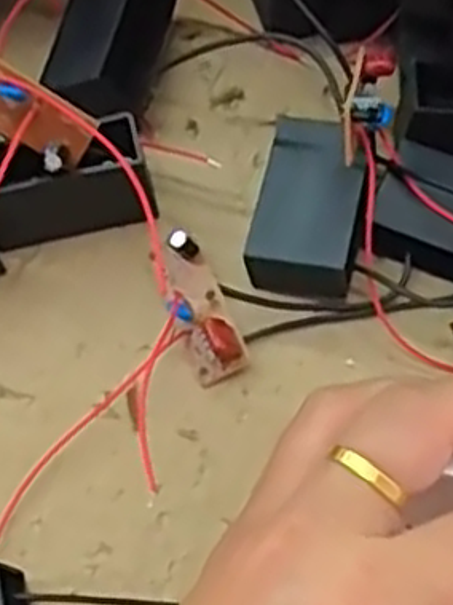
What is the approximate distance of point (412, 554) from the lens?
0.607ft

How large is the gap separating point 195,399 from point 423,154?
0.096 metres

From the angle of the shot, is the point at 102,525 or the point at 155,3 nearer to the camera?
the point at 102,525

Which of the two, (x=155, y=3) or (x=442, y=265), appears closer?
(x=442, y=265)

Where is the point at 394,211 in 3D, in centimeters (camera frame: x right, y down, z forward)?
(4.7, -2.5, 27.9)

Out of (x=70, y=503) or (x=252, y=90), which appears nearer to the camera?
(x=70, y=503)

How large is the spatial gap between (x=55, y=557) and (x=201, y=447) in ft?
0.156

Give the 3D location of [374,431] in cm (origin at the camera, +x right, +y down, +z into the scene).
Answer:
(3.0, 2.6, 19.9)

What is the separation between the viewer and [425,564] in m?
0.184

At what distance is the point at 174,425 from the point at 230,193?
0.250 ft

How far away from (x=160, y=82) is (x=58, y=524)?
0.142 m

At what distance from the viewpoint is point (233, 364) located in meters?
0.273

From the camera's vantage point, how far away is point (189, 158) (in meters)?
0.308

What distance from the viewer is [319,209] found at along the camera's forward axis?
0.279 m

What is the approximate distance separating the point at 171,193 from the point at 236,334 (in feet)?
0.178

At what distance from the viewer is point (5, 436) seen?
274mm

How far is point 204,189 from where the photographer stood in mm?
307

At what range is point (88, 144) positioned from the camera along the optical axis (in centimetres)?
27.9

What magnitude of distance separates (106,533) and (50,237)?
3.56 inches

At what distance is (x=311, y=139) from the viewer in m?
0.290

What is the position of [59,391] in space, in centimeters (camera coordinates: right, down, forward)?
(-4.6, 2.5, 28.0)
